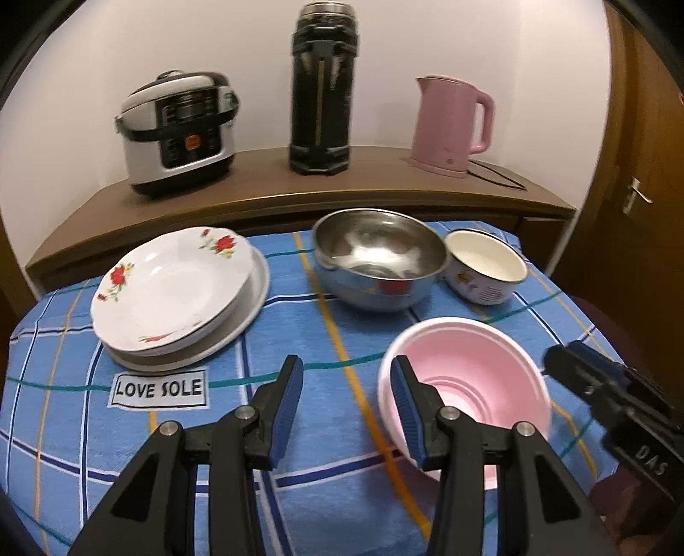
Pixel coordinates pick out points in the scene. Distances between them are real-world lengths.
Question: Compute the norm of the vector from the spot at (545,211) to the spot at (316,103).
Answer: ~0.639 m

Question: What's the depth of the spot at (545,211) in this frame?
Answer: Depth: 0.541 m.

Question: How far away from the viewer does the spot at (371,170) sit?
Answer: 0.463 m.

